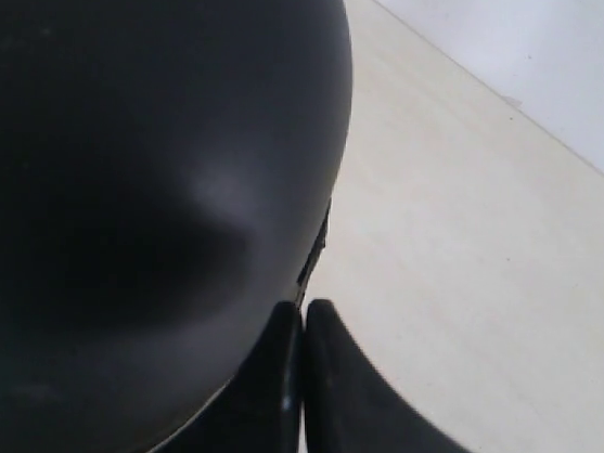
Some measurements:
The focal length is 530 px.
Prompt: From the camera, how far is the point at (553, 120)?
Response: 22.5 in.

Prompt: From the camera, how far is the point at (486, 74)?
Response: 23.4 in.

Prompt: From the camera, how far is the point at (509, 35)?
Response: 21.1 in.

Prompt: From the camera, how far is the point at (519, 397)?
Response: 18.7 in.

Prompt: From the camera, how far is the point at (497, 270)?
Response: 20.5 in.

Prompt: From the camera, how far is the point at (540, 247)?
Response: 21.0 in.

